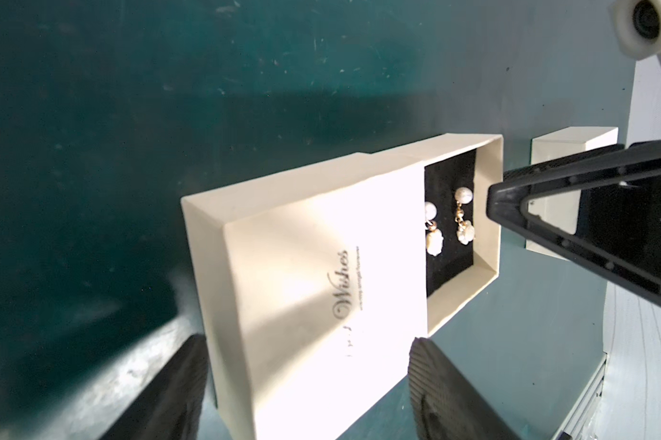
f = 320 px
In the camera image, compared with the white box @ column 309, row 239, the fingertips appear lower.
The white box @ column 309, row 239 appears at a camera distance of 9 cm.
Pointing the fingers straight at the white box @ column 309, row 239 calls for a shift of 0 cm left and 3 cm up.
